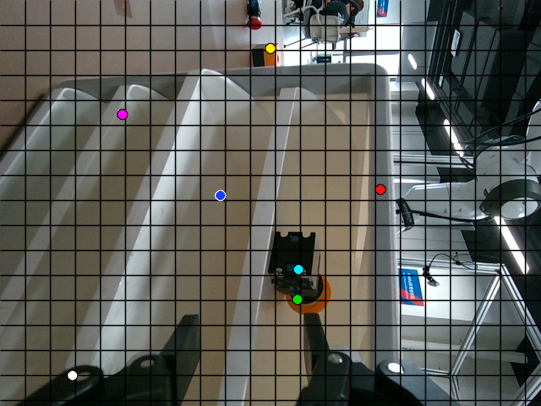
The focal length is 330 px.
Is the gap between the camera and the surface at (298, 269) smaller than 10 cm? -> No
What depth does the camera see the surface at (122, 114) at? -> Approx. 25.7 cm
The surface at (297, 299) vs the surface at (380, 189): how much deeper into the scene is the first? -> Approx. 5.4 cm
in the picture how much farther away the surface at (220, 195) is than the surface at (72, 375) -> Approx. 16.0 cm
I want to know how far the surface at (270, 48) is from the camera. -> Approx. 87.3 cm
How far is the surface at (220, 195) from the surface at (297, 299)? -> Approx. 10.1 cm
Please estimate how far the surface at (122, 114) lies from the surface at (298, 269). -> Approx. 18.2 cm
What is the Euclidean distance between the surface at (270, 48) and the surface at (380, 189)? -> Approx. 80.8 cm
